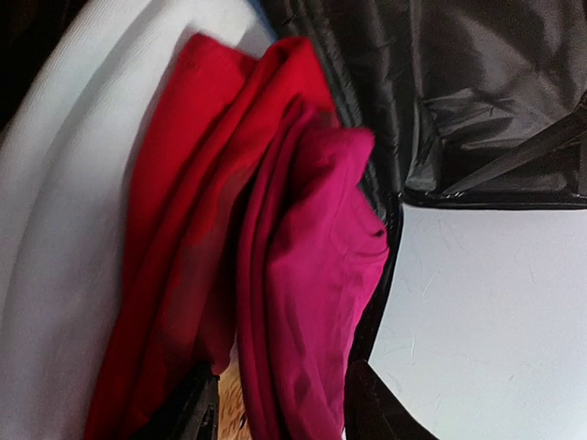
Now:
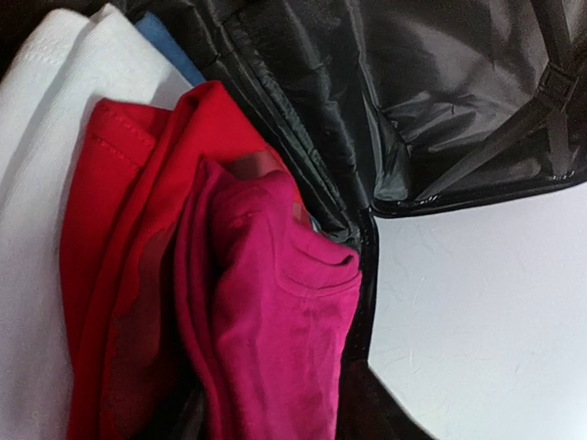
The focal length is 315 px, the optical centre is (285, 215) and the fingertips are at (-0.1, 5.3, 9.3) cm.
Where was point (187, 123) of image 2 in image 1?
[277, 70]
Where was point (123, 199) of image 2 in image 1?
[208, 130]
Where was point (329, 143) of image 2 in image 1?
[377, 121]
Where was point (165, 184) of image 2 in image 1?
[251, 123]
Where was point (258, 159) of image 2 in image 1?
[330, 118]
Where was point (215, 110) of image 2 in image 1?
[302, 64]
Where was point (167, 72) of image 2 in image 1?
[253, 21]
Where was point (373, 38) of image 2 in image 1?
[429, 28]
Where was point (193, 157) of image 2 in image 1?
[279, 102]
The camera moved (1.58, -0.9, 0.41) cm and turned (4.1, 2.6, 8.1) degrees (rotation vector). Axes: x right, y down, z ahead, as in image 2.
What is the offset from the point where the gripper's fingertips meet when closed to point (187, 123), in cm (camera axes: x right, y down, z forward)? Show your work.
In image 1: (277, 70)
Lens distortion: small
With the camera's turn undone = (277, 70) rotated by (-4.1, -2.6, -8.1) degrees = (245, 99)
Disparity in x = 245 - 187 = 58 px
Pixels from centre = 245 - 285 = -40 px
Depth = (focal length × move right - pixels from centre × move ahead) / disparity = (315 × 1.58 - (-40) × 0.41) / 58 = (497.7 - (-16.4)) / 58 = 514.1 / 58 = 8.9 cm
Right of the camera ≈ -3.0 cm
Down from the camera ≈ -2.8 cm
Offset = (right, down, depth) - fingertips = (-3.0, -2.8, 8.9) - (-0.1, 5.3, 9.3) = (-2.9, -8.1, -0.4) cm
Would the fingertips close on that exact spot? no
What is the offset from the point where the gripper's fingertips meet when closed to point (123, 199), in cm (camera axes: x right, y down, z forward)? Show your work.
In image 1: (208, 130)
Lens distortion: too large to triangulate
Estimated depth ≈ 7.4 cm
Right of the camera ≈ -4.2 cm
Down from the camera ≈ -0.4 cm
Offset = (right, down, depth) - fingertips = (-4.2, -0.4, 7.4) - (-0.1, 5.3, 9.3) = (-4.1, -5.7, -1.9) cm
Would the fingertips close on that exact spot? no
